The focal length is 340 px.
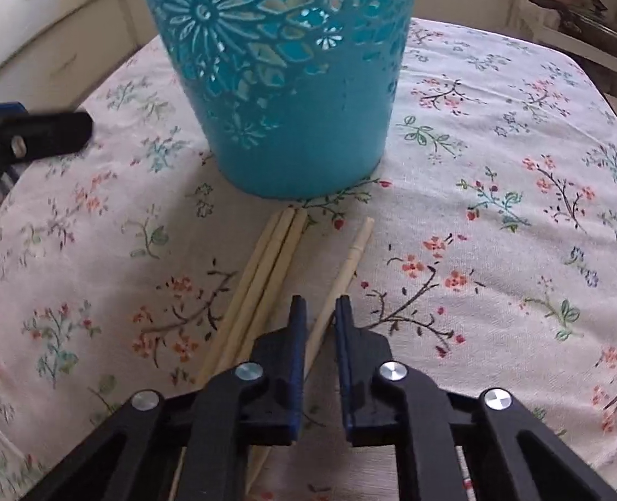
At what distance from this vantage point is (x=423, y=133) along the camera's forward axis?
18.5 centimetres

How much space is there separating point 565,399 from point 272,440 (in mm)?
114

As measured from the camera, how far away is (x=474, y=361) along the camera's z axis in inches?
4.44

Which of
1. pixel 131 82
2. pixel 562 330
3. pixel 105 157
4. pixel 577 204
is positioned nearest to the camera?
pixel 562 330

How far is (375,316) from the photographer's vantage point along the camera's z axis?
0.128 metres

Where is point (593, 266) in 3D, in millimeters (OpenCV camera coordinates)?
(144, 12, 126)

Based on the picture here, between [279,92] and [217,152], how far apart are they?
0.061 metres

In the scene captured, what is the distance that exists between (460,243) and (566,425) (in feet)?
0.314

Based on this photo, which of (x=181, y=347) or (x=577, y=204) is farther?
(x=577, y=204)

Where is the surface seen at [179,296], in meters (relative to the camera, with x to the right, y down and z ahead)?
(-0.056, 0.021, 0.138)

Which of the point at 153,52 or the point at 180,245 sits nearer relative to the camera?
the point at 180,245

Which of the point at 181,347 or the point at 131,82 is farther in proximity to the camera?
the point at 131,82

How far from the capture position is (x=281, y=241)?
0.492 ft

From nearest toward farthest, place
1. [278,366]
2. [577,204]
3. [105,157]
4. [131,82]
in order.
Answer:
[278,366]
[577,204]
[105,157]
[131,82]

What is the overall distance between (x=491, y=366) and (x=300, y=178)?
11.4 cm

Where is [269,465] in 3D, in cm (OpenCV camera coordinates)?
(-1.4, 7.5, 9.9)

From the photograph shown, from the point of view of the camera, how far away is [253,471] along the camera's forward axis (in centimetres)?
9.8

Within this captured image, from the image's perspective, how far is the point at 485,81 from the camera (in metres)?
0.215

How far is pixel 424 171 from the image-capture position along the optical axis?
169mm

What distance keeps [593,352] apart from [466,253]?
79mm

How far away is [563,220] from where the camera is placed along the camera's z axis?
14.2 cm

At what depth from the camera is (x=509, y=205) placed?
0.152 m

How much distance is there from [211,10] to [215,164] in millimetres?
109
